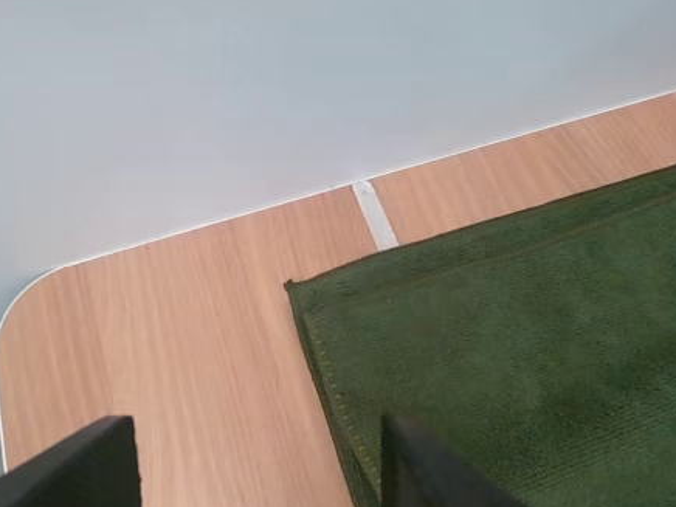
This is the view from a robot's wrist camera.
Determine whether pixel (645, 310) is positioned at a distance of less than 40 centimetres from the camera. yep
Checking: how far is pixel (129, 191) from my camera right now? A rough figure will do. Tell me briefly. Maybe 29 centimetres.
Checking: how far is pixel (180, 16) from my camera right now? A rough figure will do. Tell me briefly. Around 21 centimetres.
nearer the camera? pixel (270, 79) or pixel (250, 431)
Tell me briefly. Pixel (270, 79) sits closer.
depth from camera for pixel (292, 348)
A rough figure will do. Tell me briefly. Depth: 31 centimetres.
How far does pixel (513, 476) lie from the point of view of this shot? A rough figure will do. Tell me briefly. I'd estimate 28 centimetres.
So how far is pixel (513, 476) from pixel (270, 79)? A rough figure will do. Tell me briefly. They're about 21 centimetres apart.
